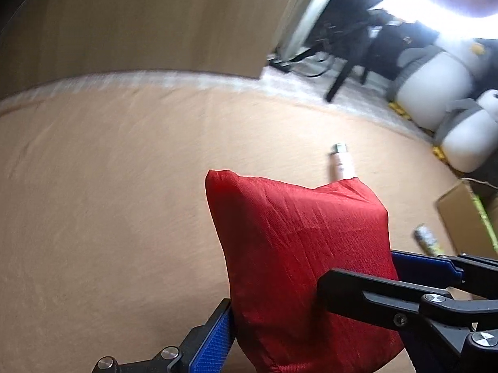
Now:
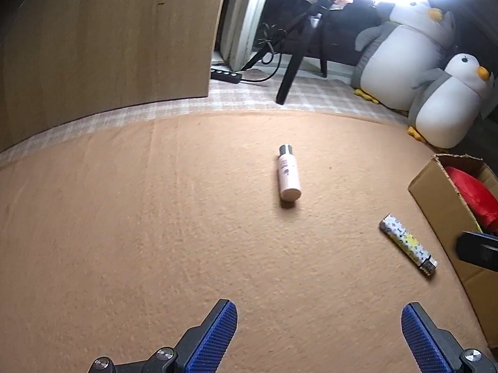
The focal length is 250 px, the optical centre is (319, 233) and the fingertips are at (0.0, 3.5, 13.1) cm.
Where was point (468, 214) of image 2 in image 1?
[488, 234]
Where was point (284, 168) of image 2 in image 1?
[340, 166]
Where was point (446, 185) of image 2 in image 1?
[471, 205]
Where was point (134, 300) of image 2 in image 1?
[185, 273]
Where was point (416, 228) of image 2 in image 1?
[440, 239]
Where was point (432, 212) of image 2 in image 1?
[455, 227]
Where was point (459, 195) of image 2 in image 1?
[482, 217]
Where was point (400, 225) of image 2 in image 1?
[431, 235]
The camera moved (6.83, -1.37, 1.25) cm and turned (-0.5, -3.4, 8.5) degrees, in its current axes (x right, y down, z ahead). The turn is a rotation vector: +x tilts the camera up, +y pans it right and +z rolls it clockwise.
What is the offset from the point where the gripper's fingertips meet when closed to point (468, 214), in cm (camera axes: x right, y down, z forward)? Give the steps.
Match in image 1: (488, 234)
Lens distortion: too large to triangulate
Estimated depth ≈ 26.4 cm
Right of the camera ≈ 18.2 cm
Down from the camera ≈ -2.4 cm
Offset = (right, down, depth) - fingertips = (18.2, -2.4, 26.4) - (0.0, 3.5, 13.1) = (18.2, -5.9, 13.3) cm
Is that point where the fingertips would close? no
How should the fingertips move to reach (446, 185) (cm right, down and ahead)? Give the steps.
Match in image 1: (471, 205)
Lens distortion: too large to triangulate
Estimated depth ≈ 28.7 cm
Right of the camera ≈ 16.3 cm
Down from the camera ≈ -6.2 cm
Offset = (right, down, depth) - fingertips = (16.3, -6.2, 28.7) - (0.0, 3.5, 13.1) = (16.3, -9.7, 15.6) cm
Is that point where the fingertips would close? no
